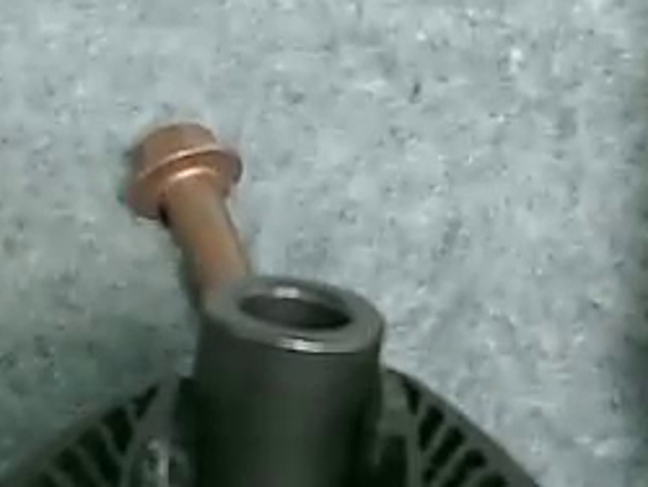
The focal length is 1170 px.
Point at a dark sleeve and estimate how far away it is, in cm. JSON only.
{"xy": [283, 449], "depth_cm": 12.1}
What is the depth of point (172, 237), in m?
0.205
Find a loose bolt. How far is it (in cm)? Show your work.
Location: (193, 205)
Opposite edges: (162, 227), (240, 175)
Apparent size = √((240 − 162)² + (227 − 175)²) = 94 px
True size ≈ 1.7 cm
Distance from the camera = focal length × true size / apparent size = 1170 × 1.7 / 94 = 21.2 cm
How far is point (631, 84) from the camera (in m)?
0.213
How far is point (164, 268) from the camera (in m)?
0.201
